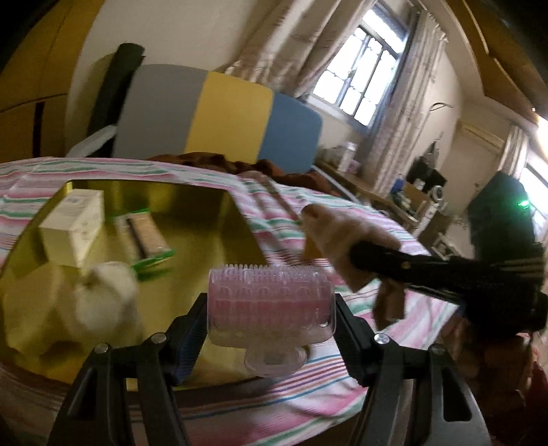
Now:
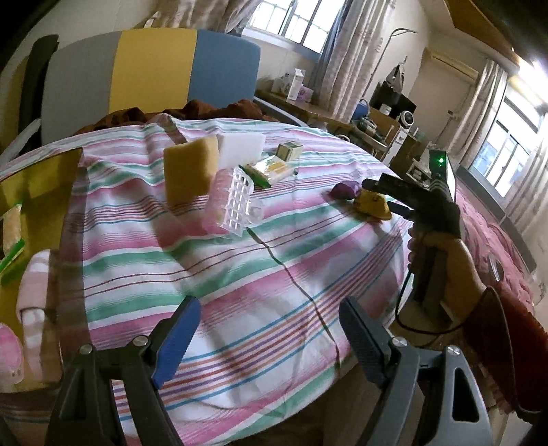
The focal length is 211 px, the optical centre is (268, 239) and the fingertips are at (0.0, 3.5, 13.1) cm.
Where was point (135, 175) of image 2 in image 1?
[265, 228]
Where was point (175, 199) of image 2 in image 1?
[306, 256]
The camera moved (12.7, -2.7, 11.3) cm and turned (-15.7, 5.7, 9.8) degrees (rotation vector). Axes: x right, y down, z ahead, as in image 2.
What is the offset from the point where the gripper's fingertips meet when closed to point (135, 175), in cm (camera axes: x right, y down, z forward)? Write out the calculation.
Same point in image 1: (265, 228)
Lens distortion: too large to triangulate
Depth ~ 22.5 cm
Right of the camera ~ -17.4 cm
Down from the camera ~ -8.4 cm
Offset = (right, down, depth) - fingertips = (-17.4, -8.4, 22.5) - (0.0, 3.5, 13.1) = (-17.4, -11.9, 9.4) cm
Between the fingers? no
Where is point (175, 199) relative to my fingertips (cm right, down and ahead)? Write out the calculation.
Same point in image 1: (306, 256)
Lens distortion: too large to triangulate
Depth ~ 20.8 cm
Right of the camera ~ -10.0 cm
Down from the camera ~ -4.3 cm
Offset = (right, down, depth) - fingertips = (-10.0, -4.3, 20.8) - (0.0, 3.5, 13.1) = (-10.0, -7.8, 7.7) cm
Between the fingers? no
